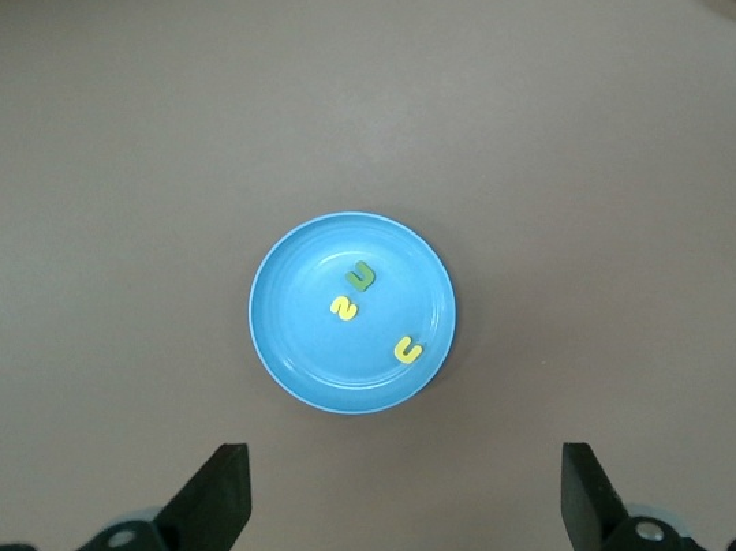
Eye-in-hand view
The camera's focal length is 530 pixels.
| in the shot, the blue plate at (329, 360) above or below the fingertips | Above |
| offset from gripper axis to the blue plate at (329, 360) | Left by 10.1 cm; down by 7.5 cm |
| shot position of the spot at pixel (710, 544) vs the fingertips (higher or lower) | Lower |
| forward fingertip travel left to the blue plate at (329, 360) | 35.7 cm |
